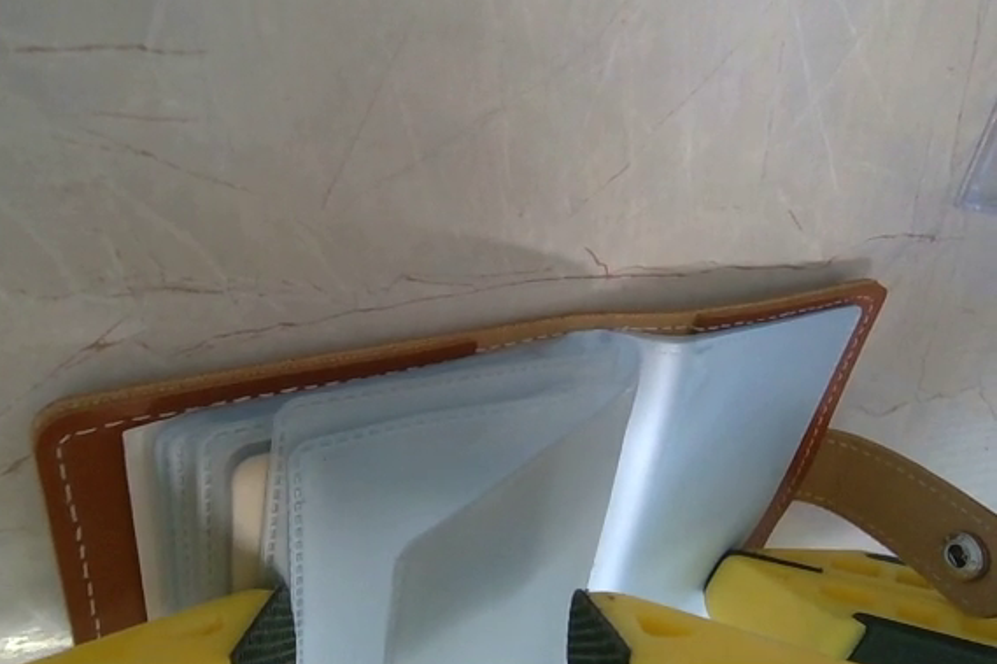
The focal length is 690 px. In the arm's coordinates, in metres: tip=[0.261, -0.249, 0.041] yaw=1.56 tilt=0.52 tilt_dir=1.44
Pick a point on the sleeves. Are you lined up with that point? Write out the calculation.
Sleeves: pixel (438, 522)
Spot straight below the gripper: (393, 573)
Offset right in the image ≈ 0.008 m
Offset up in the image ≈ 0.005 m
Image right, in the arm's axes = (cos(yaw), sin(yaw)) = (cos(1.56), sin(1.56)) = (0.011, 1.000)
Image up, in the arm's axes = (-sin(yaw), cos(yaw)) = (-1.000, 0.011)
Move = offset right · image right + offset up · image up = 0.008 · (0.011, 1.000) + 0.005 · (-1.000, 0.011) = (-0.005, 0.008) m
New position = tip + move = (0.261, -0.249) + (-0.005, 0.008) = (0.256, -0.241) m
Length of the move = √((-0.005)² + 0.008²) = 0.009 m
Lined up (within 0.02 m)? 0.009 < 0.02, so yes
